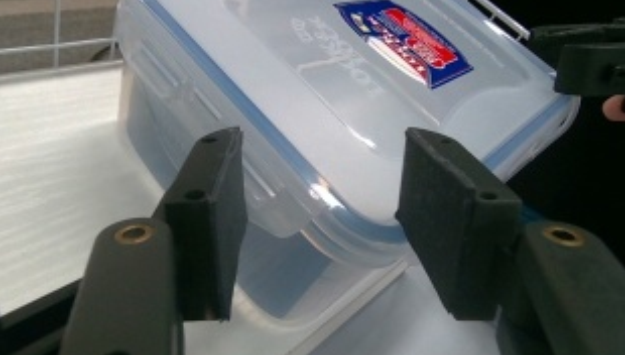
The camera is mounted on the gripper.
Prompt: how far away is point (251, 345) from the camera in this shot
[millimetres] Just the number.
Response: 337

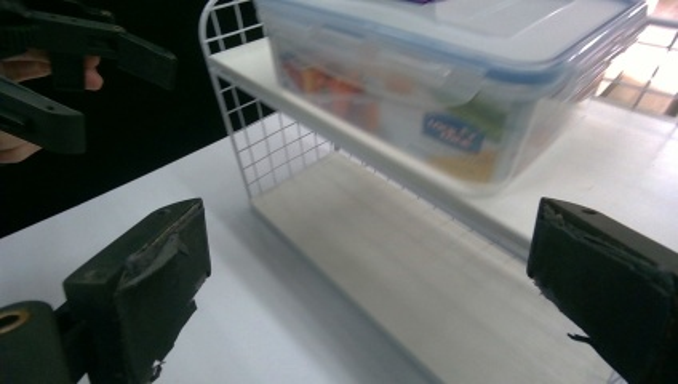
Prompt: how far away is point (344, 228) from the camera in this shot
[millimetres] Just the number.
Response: 412

